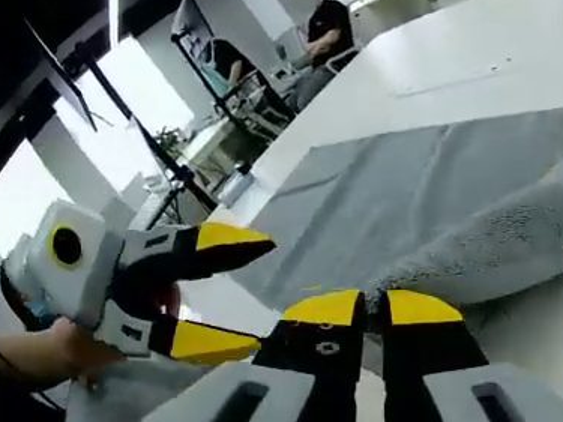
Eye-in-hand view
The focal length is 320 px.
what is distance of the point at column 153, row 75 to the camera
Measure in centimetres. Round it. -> 415 cm
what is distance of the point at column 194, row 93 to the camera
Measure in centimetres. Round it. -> 447 cm
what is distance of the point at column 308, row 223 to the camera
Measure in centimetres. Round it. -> 51 cm
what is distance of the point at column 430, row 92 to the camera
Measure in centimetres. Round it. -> 52 cm
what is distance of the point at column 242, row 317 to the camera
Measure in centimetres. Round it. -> 46 cm
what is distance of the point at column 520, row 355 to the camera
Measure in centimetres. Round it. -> 16 cm
